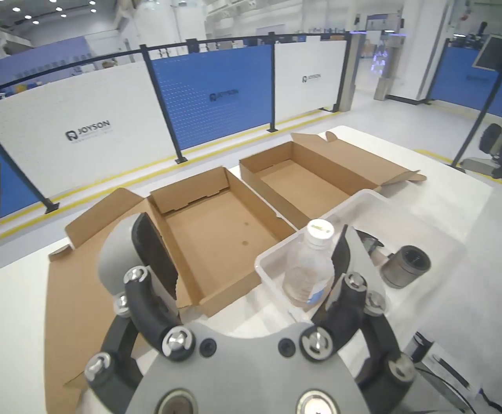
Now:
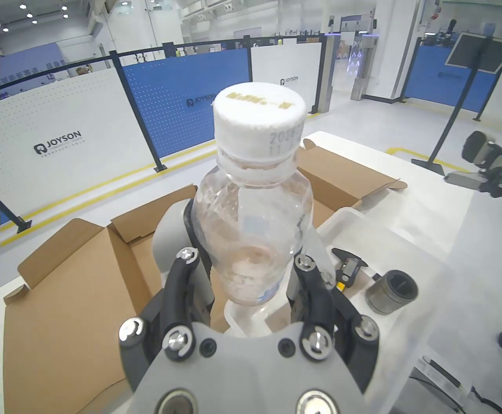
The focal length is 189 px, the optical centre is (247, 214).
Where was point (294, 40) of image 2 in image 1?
[318, 37]
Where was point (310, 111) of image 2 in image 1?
[331, 109]
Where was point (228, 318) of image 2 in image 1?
[260, 272]
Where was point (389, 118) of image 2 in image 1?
[413, 120]
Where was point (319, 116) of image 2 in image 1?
[340, 114]
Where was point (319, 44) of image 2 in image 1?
[343, 42]
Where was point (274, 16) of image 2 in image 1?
[298, 13]
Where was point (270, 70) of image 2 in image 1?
[293, 67]
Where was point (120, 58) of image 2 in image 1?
[149, 52]
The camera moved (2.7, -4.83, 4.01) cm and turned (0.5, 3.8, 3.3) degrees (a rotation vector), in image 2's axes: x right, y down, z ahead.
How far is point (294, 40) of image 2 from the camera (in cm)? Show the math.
In image 1: (318, 37)
Lens distortion: too large to triangulate
Depth ≈ 250.4 cm
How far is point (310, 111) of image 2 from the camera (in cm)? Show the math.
In image 1: (331, 109)
Lens distortion: small
Corrected for the turn = (331, 109) rotated by (-0.5, -3.8, -3.3) degrees = (310, 110)
Disparity in y = 110 - 111 = -1 px, too small to triangulate
Depth ≈ 334.6 cm
